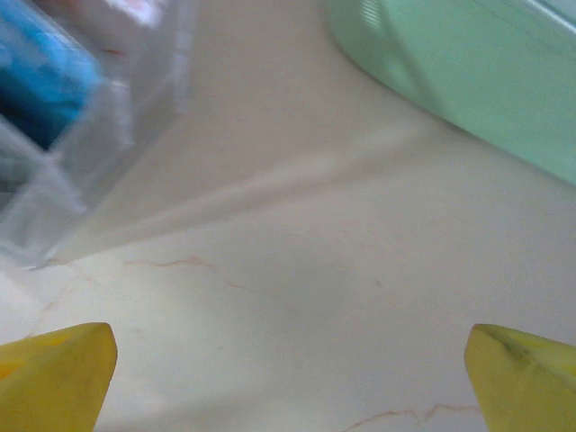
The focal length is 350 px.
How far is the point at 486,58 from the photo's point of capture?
0.12 m

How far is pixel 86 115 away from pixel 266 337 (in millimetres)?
114

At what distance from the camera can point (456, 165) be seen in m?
0.17

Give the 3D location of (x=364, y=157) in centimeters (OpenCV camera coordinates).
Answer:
(3.7, -2.7, 16.7)

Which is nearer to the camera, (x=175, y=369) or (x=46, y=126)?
(x=46, y=126)

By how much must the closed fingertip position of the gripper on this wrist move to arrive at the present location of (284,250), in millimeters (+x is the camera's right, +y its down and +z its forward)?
(-2, -18, 68)

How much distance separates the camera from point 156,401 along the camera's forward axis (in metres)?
0.15

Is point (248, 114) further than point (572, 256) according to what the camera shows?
No

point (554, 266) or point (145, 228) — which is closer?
point (145, 228)

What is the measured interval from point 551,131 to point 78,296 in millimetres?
206

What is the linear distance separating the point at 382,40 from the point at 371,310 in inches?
4.64

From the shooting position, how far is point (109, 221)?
0.15 metres

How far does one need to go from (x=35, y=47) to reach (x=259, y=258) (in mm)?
108

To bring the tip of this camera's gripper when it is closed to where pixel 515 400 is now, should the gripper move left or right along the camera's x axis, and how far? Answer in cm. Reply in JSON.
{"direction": "right", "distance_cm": 4.8}

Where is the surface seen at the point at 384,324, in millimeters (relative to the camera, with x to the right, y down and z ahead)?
(47, 52, 169)

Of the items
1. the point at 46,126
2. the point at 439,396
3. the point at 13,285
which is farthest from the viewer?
the point at 439,396

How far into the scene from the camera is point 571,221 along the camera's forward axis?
18.3cm

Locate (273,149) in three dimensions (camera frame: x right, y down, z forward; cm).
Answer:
(-0.6, -3.0, 16.1)

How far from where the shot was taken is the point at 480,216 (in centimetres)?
17.6

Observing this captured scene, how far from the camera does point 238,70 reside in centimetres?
15.9

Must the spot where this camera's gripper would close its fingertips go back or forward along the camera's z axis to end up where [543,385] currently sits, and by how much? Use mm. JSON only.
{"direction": "back", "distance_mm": 27}

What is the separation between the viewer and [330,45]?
16.4 centimetres

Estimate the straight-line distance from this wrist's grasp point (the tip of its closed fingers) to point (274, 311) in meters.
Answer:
0.07

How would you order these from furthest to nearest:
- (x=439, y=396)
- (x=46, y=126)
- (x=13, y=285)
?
1. (x=439, y=396)
2. (x=13, y=285)
3. (x=46, y=126)

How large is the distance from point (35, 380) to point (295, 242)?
0.11 meters

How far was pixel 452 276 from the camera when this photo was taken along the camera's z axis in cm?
17.4

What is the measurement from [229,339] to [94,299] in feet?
0.20
